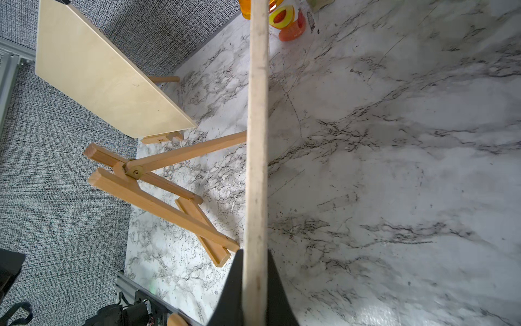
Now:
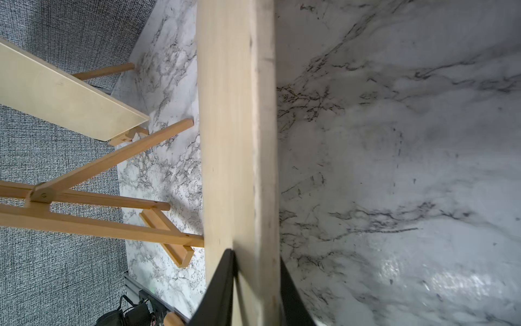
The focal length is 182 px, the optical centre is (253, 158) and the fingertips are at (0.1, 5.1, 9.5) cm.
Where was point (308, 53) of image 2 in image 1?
[353, 102]
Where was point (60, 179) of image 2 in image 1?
[148, 161]
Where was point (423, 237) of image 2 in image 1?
[436, 249]
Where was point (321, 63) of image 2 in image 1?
[364, 111]
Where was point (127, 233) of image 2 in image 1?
[177, 218]
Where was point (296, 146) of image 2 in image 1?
[335, 169]
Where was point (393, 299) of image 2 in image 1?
[410, 298]
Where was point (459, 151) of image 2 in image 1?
[465, 189]
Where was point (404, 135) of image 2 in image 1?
[425, 172]
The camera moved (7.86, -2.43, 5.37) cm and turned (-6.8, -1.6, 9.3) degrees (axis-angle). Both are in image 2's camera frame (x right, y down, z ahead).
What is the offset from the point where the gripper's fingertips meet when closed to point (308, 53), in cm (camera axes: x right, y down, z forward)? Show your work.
Same point in image 1: (353, 102)
Lens distortion: small
With the camera's turn undone = (353, 102) rotated by (6.8, 1.6, -9.3) degrees = (352, 59)
Disparity in x = 352 - 308 = 44 px
Pixels from centre = 352 - 253 = 99 px
Depth = (focal length * move right - pixels from centre * move ahead) / disparity = (182 * 7.86 - 99 * 5.37) / 44 = (1430.52 - 531.63) / 44 = 898.89 / 44 = 20.4 cm
Right of the camera: about 6.2 cm
Down from the camera: about -11.0 cm
Offset = (right, down, depth) - fingertips = (6.2, -11.0, 20.4) - (0.1, 5.1, 9.5) = (6.1, -16.1, 10.9) cm
Between the fingers? no
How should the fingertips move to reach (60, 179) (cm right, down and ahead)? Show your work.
Same point in image 1: (148, 161)
Lens distortion: small
With the camera's turn undone = (148, 161) rotated by (6.8, 1.6, -9.3) degrees = (155, 156)
Disparity in x = 155 - 60 = 95 px
Pixels from centre = 155 - 253 = -98 px
Depth = (focal length * move right - pixels from centre * move ahead) / disparity = (182 * 7.86 - (-98) * 5.37) / 95 = (1430.52 - (-526.26)) / 95 = 1956.78 / 95 = 20.6 cm
Right of the camera = (x - centre x) * depth / focal length = (60 - 253) * 20.6 / 182 = -21.8 cm
Down from the camera = (y - centre y) * depth / focal length = (179 - 158) * 20.6 / 182 = 2.4 cm
Offset = (right, down, depth) - fingertips = (-21.8, 2.4, 20.6) - (0.1, 5.1, 9.5) = (-21.9, -2.7, 11.1) cm
Between the fingers? no
